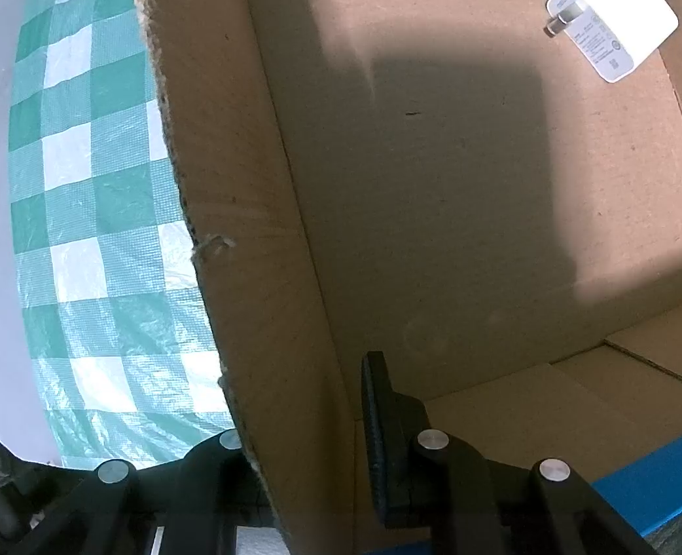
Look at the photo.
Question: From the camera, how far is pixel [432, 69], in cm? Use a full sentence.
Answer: Seen from the camera, pixel [432, 69] lies at a depth of 15.2 cm.

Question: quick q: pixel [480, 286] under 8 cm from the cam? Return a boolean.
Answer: false

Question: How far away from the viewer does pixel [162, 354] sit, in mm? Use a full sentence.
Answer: Looking through the camera, pixel [162, 354] is about 176 mm away.

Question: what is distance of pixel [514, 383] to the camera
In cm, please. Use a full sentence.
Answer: The depth of pixel [514, 383] is 15.6 cm.

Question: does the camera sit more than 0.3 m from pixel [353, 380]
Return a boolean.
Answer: false

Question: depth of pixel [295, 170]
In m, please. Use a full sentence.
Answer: In this image, the depth of pixel [295, 170] is roughly 0.157 m.

